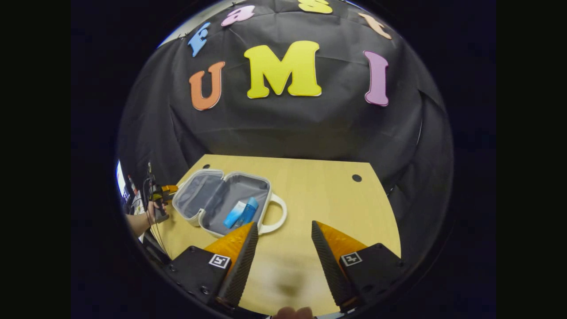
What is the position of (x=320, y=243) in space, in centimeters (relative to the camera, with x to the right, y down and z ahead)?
(3.6, 7.3, 11.4)

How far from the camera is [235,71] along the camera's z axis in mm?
560

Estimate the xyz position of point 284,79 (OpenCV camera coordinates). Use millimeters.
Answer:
(14, -506, 563)

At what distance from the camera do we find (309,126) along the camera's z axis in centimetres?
69.8

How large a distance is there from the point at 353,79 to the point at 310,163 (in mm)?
551

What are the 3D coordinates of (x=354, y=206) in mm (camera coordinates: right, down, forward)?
(286, 148, 509)

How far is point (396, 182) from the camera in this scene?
856 mm

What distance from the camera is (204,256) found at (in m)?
0.07

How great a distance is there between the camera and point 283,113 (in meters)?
0.67

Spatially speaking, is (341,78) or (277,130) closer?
(341,78)

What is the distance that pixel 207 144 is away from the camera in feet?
2.58

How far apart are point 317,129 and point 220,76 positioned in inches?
24.84

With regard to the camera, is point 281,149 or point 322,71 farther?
point 281,149

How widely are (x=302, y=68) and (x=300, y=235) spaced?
30.86 inches

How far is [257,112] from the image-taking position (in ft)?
2.27

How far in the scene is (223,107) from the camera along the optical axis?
0.69m

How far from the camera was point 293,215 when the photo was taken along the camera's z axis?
50.2 centimetres

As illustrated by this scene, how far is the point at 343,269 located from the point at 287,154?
0.79m

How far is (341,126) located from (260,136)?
0.44 metres

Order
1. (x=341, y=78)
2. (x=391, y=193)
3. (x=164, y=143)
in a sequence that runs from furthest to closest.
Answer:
(x=391, y=193) > (x=164, y=143) > (x=341, y=78)

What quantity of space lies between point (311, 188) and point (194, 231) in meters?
0.52

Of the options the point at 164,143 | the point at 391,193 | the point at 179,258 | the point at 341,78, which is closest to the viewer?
the point at 179,258

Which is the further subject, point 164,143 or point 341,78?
point 164,143
